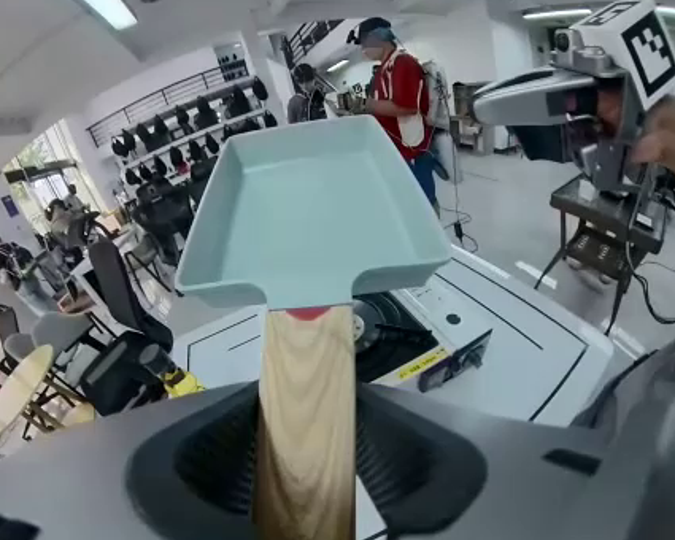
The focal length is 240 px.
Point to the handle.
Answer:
(307, 466)

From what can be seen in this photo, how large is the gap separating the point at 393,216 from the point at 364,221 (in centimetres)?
2.2

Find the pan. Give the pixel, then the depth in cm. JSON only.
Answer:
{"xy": [307, 215], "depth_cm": 18.9}

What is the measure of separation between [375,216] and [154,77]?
383.18 inches

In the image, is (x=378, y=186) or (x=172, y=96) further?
(x=172, y=96)

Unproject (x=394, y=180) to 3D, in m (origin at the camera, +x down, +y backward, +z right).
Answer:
(-0.073, -0.190, 0.048)

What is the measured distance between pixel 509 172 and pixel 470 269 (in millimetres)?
3693

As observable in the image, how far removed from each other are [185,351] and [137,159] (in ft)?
9.870

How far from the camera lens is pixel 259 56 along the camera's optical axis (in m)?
2.443

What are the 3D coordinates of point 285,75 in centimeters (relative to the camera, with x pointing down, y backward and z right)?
(-459.6, -461.1, -111.0)

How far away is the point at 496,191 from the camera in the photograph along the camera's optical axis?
108.56 inches

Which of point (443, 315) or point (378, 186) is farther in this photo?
point (443, 315)

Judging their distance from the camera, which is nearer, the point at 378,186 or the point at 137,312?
the point at 378,186

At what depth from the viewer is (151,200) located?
1598 millimetres

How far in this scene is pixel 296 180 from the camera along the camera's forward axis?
218 millimetres

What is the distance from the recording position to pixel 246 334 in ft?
1.737

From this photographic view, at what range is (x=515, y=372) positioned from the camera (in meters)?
0.346

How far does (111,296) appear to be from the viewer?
3.194ft

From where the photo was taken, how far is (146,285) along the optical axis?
2550 mm
